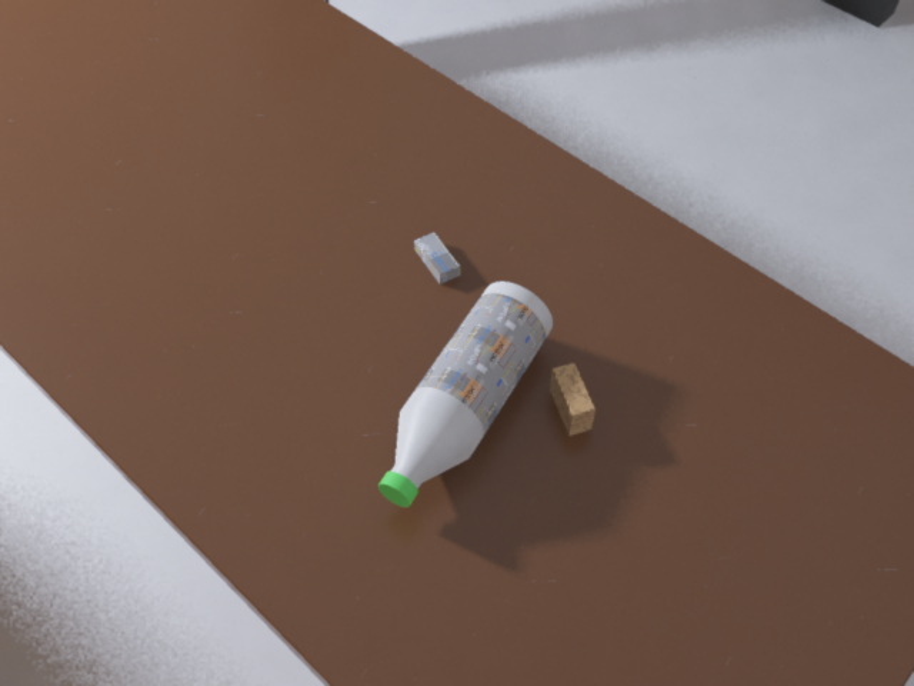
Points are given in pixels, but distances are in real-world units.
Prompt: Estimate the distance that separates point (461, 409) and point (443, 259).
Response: Approximately 0.209 meters.

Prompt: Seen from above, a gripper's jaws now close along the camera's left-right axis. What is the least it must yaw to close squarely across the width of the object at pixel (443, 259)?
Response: Approximately 30°.

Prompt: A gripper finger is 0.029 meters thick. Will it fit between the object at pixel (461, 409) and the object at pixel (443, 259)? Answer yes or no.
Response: Yes.

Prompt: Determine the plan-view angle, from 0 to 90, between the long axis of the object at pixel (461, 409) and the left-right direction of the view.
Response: Approximately 60°.

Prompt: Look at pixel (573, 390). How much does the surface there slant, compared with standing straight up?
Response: Approximately 89°.

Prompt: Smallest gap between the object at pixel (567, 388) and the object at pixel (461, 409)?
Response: Approximately 0.021 meters.

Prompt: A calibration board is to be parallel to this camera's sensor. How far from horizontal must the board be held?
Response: Approximately 35°.

